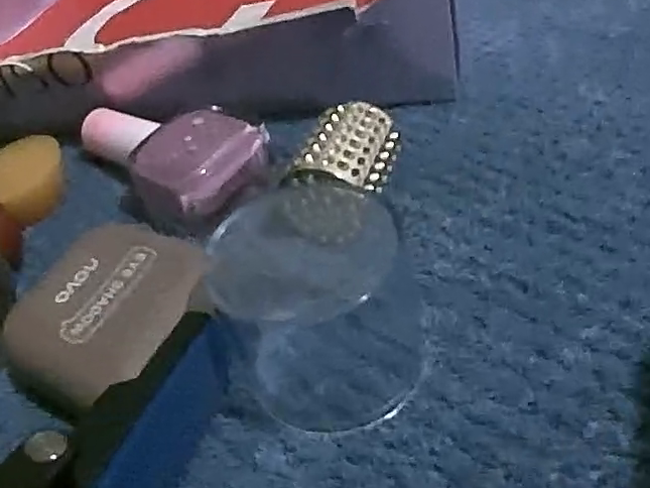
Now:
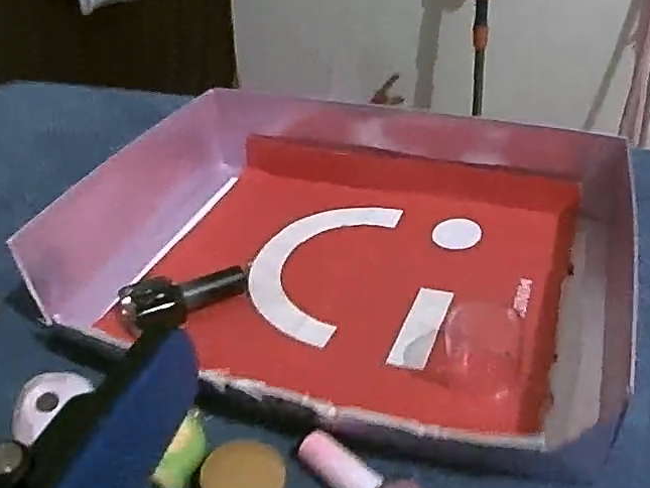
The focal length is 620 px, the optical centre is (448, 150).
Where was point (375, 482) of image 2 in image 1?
[158, 126]
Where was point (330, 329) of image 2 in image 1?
hidden
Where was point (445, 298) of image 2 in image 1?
[267, 4]
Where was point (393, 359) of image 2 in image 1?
hidden
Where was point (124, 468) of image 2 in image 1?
on the gripper
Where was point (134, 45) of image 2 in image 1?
out of view
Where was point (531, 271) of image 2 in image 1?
out of view
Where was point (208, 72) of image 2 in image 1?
hidden
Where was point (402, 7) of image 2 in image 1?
out of view
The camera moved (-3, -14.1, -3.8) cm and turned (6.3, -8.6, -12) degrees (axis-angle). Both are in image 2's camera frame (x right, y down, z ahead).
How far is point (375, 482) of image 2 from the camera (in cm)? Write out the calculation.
Same point in image 1: (158, 126)
Lens distortion: too large to triangulate
Depth ~ 22.9 cm
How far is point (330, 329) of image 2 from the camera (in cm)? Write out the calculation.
Same point in image 1: hidden, so can't triangulate
Depth ~ 33.0 cm
